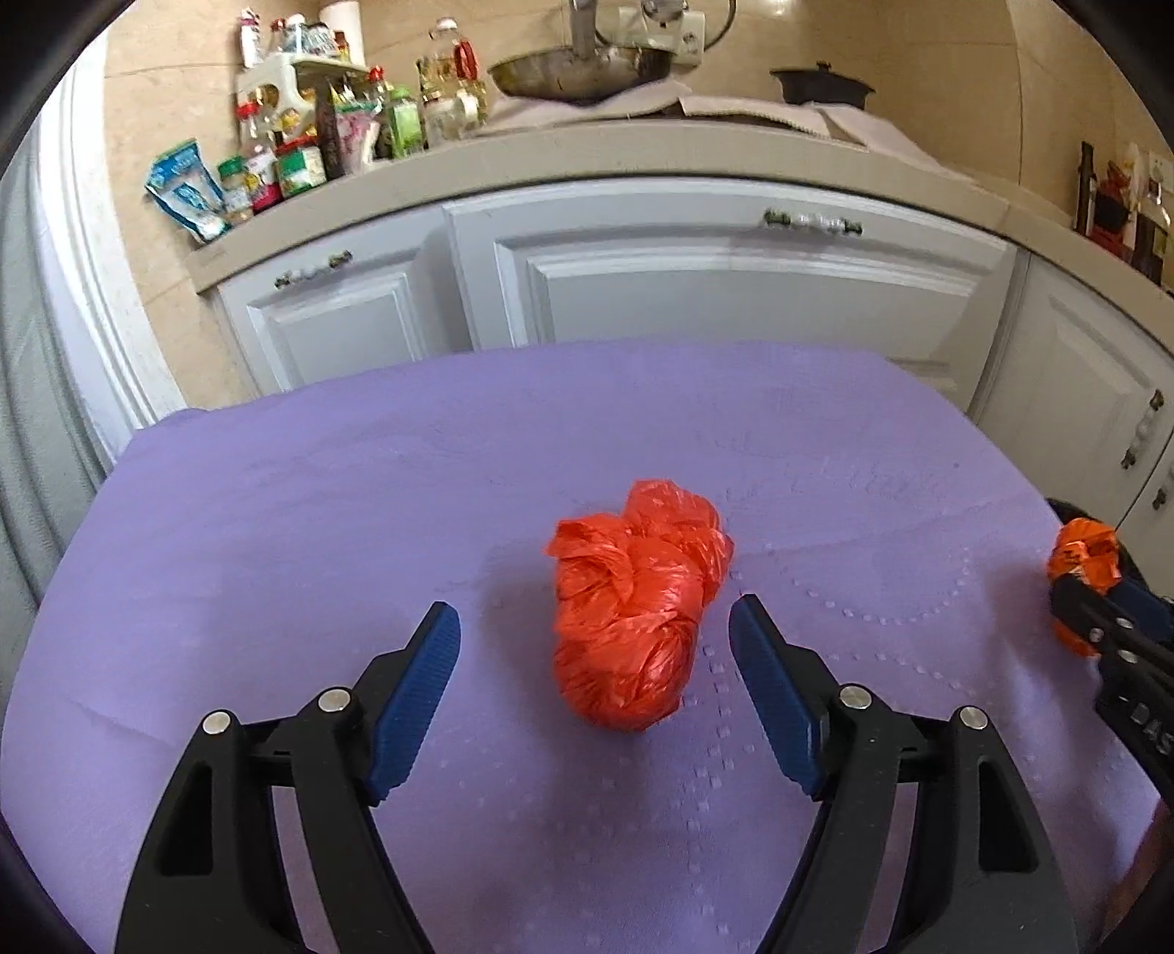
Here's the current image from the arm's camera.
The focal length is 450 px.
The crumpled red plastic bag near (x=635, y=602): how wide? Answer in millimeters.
43 millimeters

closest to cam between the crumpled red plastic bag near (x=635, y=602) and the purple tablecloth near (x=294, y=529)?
the crumpled red plastic bag

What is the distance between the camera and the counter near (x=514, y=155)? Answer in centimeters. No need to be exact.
36 centimeters

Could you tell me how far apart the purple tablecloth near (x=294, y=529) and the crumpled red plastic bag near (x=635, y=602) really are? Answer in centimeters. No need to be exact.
19 centimeters

